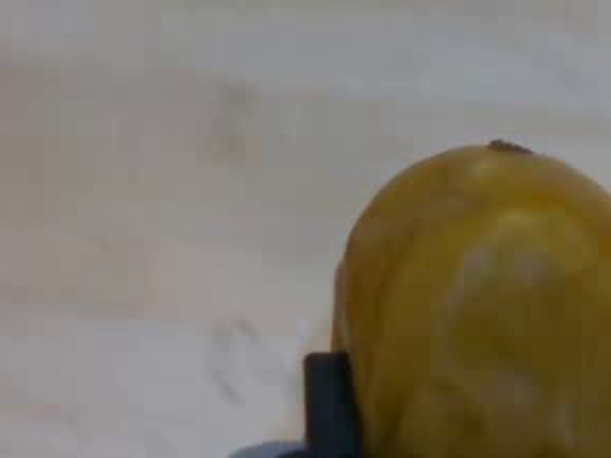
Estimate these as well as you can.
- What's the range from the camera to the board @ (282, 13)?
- Around 14.7 in.
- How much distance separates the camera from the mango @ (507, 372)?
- Around 6.1 in.
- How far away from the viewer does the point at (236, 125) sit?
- Around 14.5 in.
